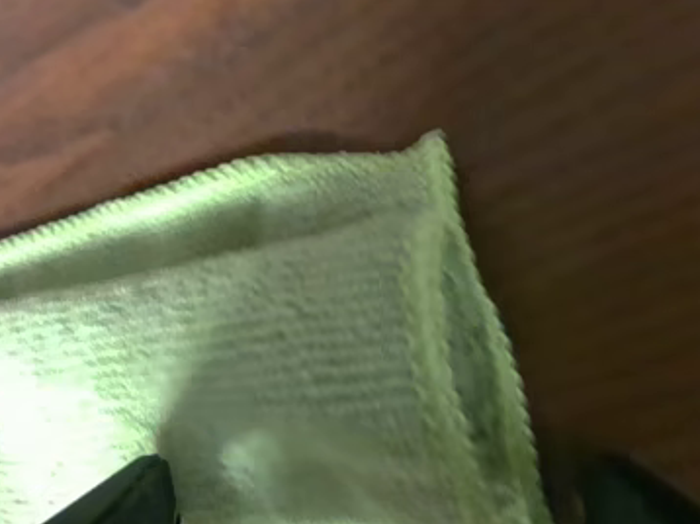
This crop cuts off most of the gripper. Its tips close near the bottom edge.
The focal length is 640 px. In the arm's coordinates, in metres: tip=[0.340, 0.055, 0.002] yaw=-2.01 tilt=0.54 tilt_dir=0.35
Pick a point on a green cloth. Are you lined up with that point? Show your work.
Green cloth: pixel (237, 325)
Spot straight below the gripper: (372, 504)
Gap right in the image ≈ -0.021 m
Gap up in the image ≈ 0.026 m
Image right, in the arm's axes = (cos(yaw), sin(yaw)) = (cos(-2.01), sin(-2.01)) = (-0.425, -0.905)
Image up, in the arm's axes = (-sin(yaw), cos(yaw)) = (0.905, -0.425)
Move = gap right × image right + gap up × image up = -0.021 × (-0.425, -0.905) + 0.026 × (0.905, -0.425) = (0.032, 0.008) m
New position = tip + move = (0.340, 0.055) + (0.032, 0.008) = (0.372, 0.063) m
Length of the move = √(0.032² + 0.008²) = 0.033 m
Lined up (within 0.02 m)? 0.033 ≥ 0.02, so no
